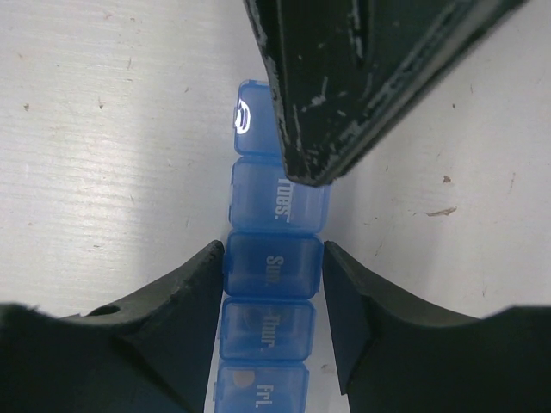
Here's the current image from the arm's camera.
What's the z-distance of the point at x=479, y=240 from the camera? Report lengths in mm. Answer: 171 millimeters
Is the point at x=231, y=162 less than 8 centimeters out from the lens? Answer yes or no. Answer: no
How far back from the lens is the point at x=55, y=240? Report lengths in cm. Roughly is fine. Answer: 14 centimeters
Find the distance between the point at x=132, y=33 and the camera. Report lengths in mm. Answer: 138 millimeters
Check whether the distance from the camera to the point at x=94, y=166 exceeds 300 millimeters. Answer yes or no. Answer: no
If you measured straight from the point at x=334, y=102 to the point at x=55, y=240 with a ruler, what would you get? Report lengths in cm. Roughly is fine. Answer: 14 centimeters
